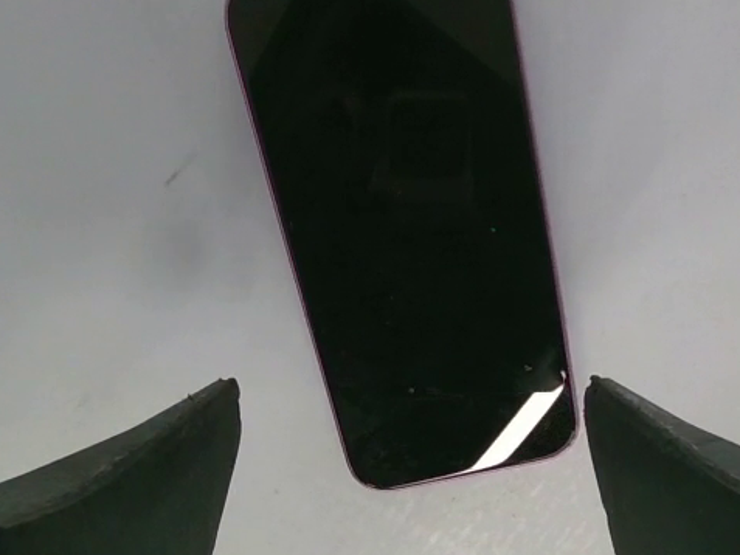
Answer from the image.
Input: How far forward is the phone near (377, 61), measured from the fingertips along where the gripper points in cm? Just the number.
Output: 6.3
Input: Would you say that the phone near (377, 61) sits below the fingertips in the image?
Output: no
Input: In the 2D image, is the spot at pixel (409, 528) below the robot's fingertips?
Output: yes
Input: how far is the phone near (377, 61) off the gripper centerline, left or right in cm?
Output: left 0.8
